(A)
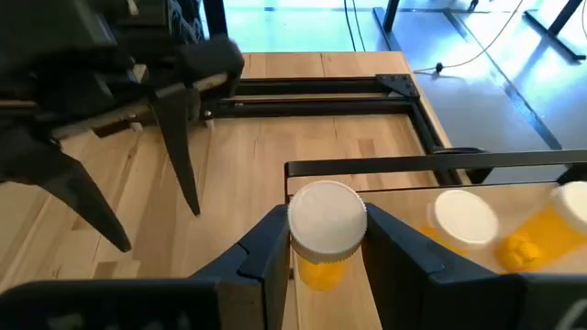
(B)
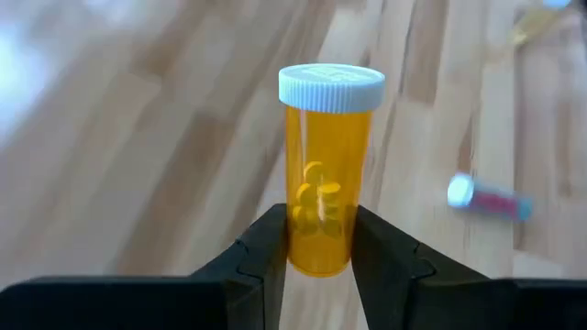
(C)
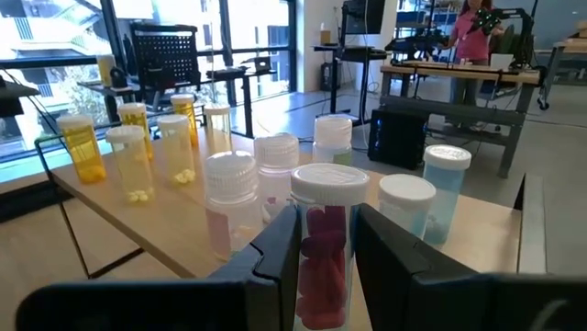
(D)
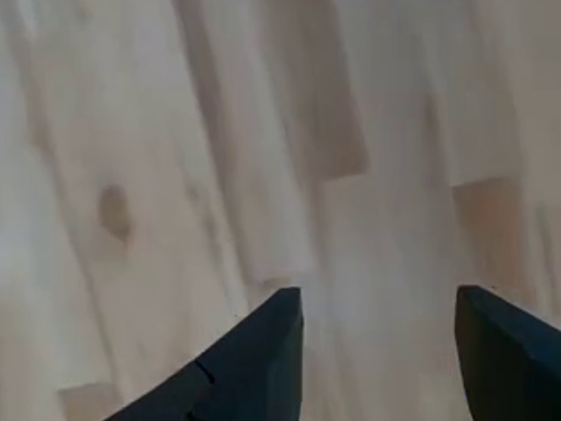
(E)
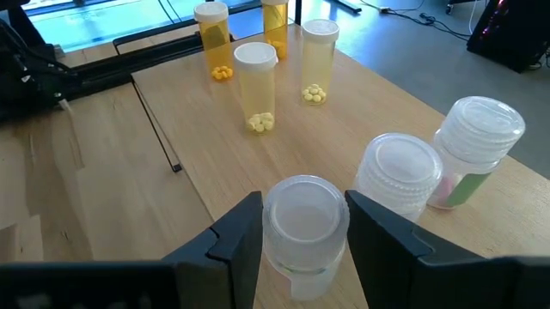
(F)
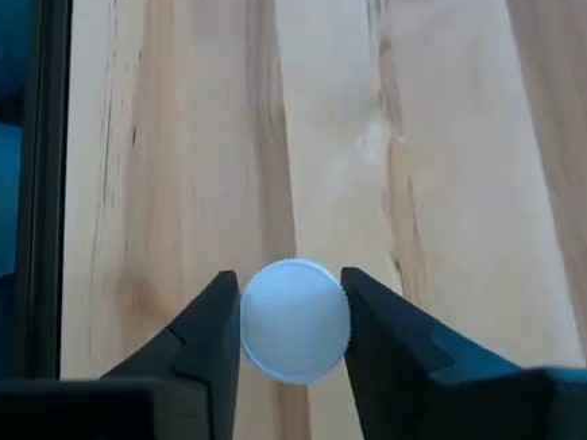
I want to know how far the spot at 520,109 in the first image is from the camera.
1.83 m
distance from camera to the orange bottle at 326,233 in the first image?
0.09 m
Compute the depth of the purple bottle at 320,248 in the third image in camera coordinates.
0.09 m
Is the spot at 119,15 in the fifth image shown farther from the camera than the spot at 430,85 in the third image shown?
Nope
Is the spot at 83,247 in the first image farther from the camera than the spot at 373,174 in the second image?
Yep
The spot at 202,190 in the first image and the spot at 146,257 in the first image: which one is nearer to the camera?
The spot at 146,257 in the first image
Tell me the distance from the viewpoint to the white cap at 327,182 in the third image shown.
0.09 m
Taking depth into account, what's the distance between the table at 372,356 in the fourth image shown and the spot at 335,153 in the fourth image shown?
0.12 m
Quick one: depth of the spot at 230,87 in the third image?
4.19 m
